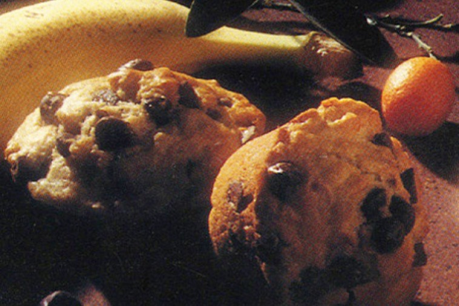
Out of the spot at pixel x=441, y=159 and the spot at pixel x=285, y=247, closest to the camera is the spot at pixel x=285, y=247.
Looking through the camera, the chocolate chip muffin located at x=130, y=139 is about 10 inches away.
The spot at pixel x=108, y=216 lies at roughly 10 inches from the camera.
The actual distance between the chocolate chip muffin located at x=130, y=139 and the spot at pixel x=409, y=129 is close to 4 inches.
